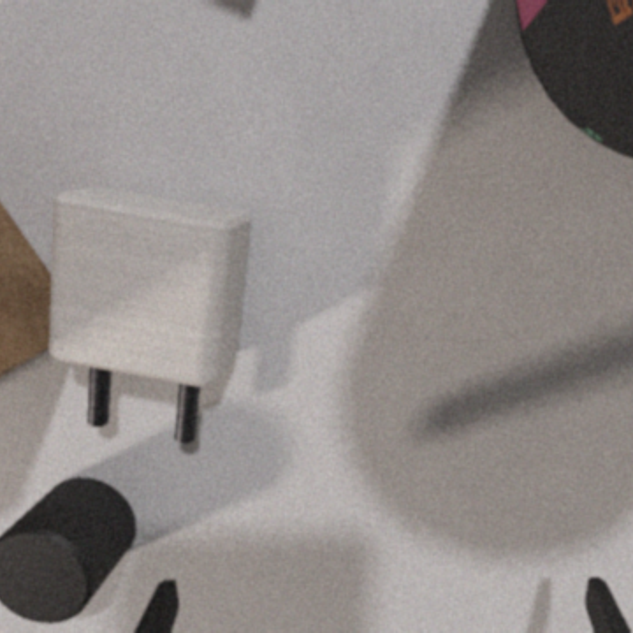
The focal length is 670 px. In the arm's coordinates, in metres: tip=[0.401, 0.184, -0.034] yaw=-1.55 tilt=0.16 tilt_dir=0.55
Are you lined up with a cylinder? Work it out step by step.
Cylinder: pixel (60, 551)
Going straight down, the gripper lands at: (390, 522)
Offset right in the image: about -0.065 m
Offset up in the image: about 0.005 m (measured in the arm's xy plane; from this camera angle, the point appears below the landing spot)
Image right, in the arm's axes = (cos(yaw), sin(yaw)) = (cos(-1.55), sin(-1.55)) = (0.021, -1.000)
Image up, in the arm's axes = (-sin(yaw), cos(yaw)) = (1.000, 0.021)
Move = offset right * image right + offset up * image up = -0.065 * (0.021, -1.000) + 0.005 * (1.000, 0.021) = (0.004, 0.065) m
Goal = tip + move = (0.401, 0.184) + (0.004, 0.065) = (0.405, 0.249) m
Distance to move = sqrt(0.004^2 + 0.065^2) = 0.065 m
Lined up (within 0.02 m)? 0.065 >= 0.02, so no
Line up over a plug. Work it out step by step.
Plug: pixel (146, 292)
Going straight down, the gripper lands at: (390, 522)
Offset right in the image: about -0.044 m
Offset up in the image: about 0.058 m
Image right, in the arm's axes = (cos(yaw), sin(yaw)) = (cos(-1.55), sin(-1.55)) = (0.021, -1.000)
Image up, in the arm's axes = (-sin(yaw), cos(yaw)) = (1.000, 0.021)
Move = offset right * image right + offset up * image up = -0.044 * (0.021, -1.000) + 0.058 * (1.000, 0.021) = (0.057, 0.045) m
Goal = tip + move = (0.401, 0.184) + (0.057, 0.045) = (0.458, 0.229) m
Distance to move = sqrt(0.057^2 + 0.045^2) = 0.073 m
Lined up before the move (within 0.02 m)? 0.073 >= 0.02, so no
